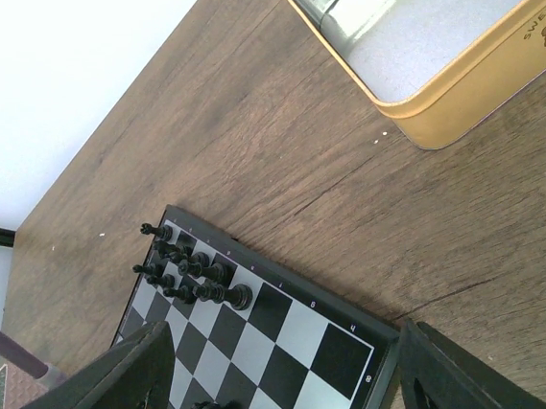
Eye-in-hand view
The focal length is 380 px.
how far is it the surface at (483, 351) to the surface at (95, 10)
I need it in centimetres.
62 centimetres

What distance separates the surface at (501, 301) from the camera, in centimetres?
18 centimetres

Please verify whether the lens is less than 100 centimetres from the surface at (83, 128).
Yep

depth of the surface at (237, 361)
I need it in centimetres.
27 centimetres

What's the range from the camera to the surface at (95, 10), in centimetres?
54 centimetres

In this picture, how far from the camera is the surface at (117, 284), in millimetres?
452 millimetres

